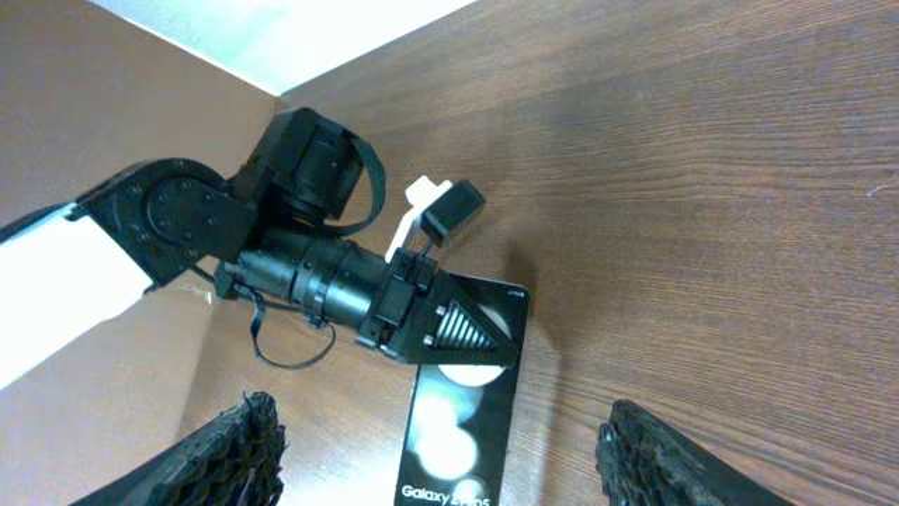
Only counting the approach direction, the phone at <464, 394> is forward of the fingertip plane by 6.7in.
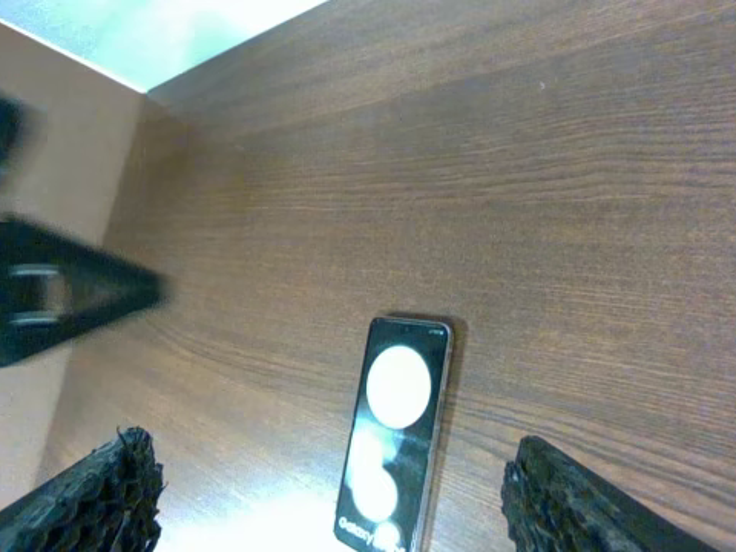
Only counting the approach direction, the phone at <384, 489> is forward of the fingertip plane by 6.9in.
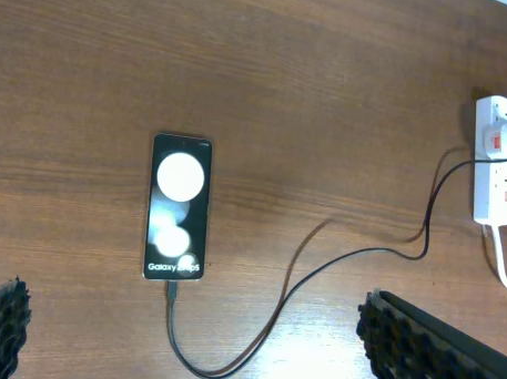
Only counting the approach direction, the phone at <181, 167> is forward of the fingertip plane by 12.3in.
